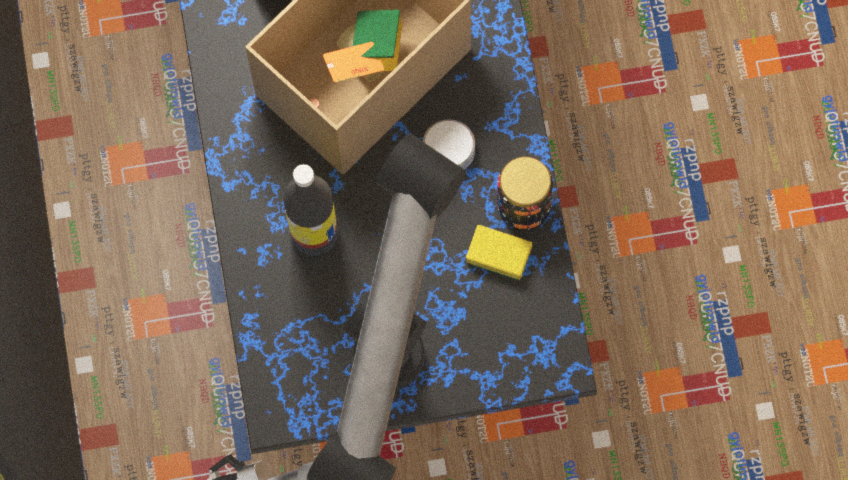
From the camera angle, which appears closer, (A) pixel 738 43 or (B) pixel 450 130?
(B) pixel 450 130

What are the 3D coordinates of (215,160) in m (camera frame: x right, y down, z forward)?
(-0.338, -0.129, 4.802)

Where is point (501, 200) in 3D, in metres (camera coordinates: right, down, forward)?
(0.122, -0.062, 4.674)

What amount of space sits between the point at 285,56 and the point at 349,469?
94.9 centimetres

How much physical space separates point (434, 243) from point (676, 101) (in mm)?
1176

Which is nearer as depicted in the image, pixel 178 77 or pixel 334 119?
pixel 334 119

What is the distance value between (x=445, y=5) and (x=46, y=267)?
3.837 ft

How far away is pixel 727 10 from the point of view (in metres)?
5.846

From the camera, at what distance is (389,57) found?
185.49 inches

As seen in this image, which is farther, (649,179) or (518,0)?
(649,179)

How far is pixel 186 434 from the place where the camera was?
18.417 feet

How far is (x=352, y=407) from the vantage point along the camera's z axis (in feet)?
13.434

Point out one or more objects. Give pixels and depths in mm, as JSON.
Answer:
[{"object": "can", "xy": [452, 141], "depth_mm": 4767}, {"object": "card", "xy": [351, 63], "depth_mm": 4708}]

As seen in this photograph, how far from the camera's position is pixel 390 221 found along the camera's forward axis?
4.097 m

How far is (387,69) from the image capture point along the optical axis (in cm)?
473.2

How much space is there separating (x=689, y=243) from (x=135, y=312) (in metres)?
1.074

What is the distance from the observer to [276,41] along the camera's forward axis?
185.30 inches

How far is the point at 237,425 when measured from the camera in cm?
561.7
